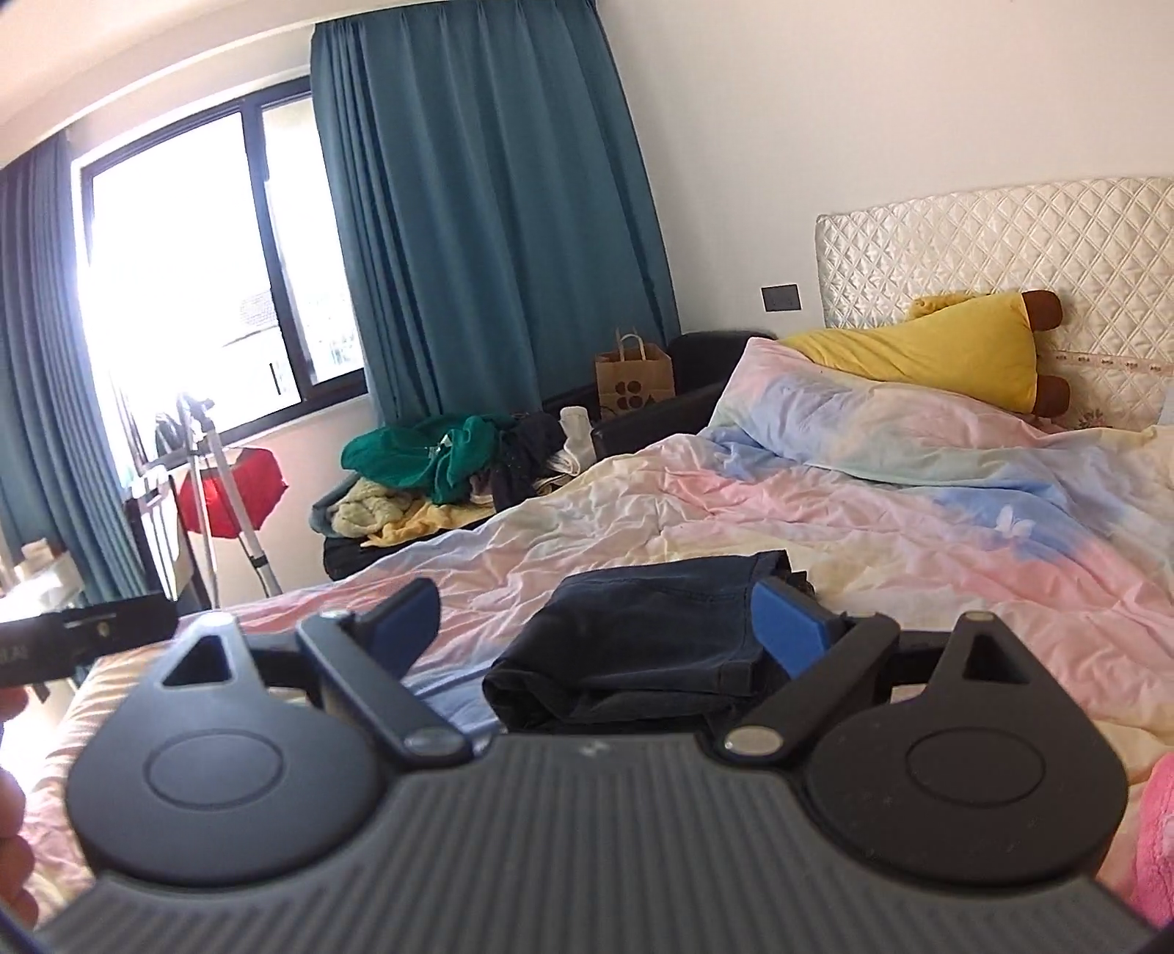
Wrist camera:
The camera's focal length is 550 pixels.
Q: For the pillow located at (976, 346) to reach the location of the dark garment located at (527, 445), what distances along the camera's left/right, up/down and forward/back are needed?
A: left by 36.7 inches, then down by 7.0 inches, then forward by 32.9 inches
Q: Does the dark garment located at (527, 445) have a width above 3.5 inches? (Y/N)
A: Y
